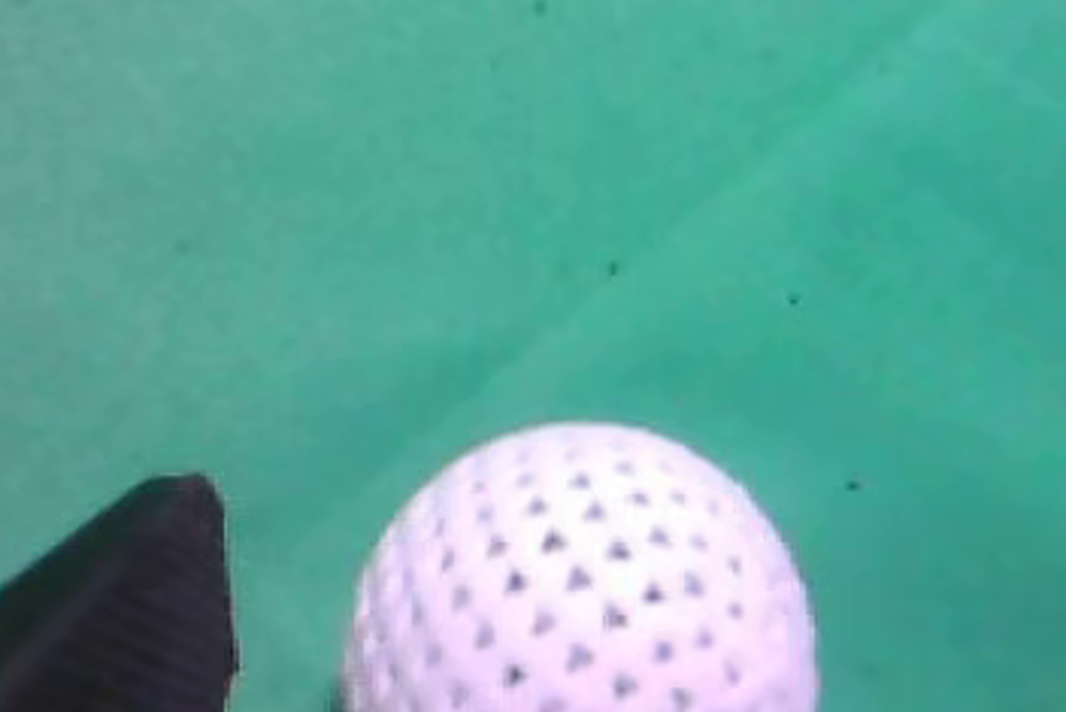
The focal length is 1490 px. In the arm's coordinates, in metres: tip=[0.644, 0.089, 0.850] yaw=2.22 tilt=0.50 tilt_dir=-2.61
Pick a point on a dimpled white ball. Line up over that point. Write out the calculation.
Dimpled white ball: at (579, 683)
Going straight down, the gripper lands at: (712, 592)
Gap right in the image: about -0.010 m
Gap up in the image: about -0.005 m
Image right, in the arm's axes = (cos(yaw), sin(yaw)) = (cos(2.22), sin(2.22)) = (-0.605, 0.797)
Image up, in the arm's axes = (-sin(yaw), cos(yaw)) = (-0.797, -0.605)
Move = gap right * image right + gap up * image up = -0.010 * (-0.605, 0.797) + (-0.005) * (-0.797, -0.605) = (0.010, -0.005) m
Goal = tip + move = (0.644, 0.089) + (0.010, -0.005) = (0.654, 0.084) m
Distance to move = sqrt(0.010^2 + (-0.005)^2) = 0.011 m
Lined up before moving (within 0.02 m)? 0.011 < 0.02, so yes
